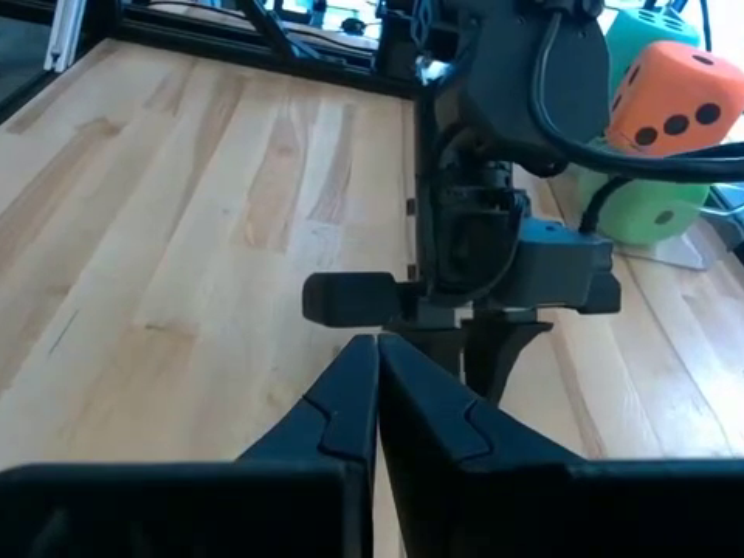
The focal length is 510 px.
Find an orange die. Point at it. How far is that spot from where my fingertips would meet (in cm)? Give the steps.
Where the fingertips would meet: pixel (385, 364), depth: about 10.9 cm
Orange die: pixel (679, 99), depth: about 40.2 cm
Forward = object depth - fingertip depth = 40.2 - 10.9 = 29.3 cm
Right of the fingertips: about 26.5 cm
Down from the fingertips: about -16.2 cm
Total distance = sqrt(forward^2 + right^2 + down^2) = sqrt(29.3^2 + 26.5^2 + (-16.2)^2) = 42.7 cm
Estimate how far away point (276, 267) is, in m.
0.382
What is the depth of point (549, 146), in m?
0.205
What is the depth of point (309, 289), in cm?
27.2
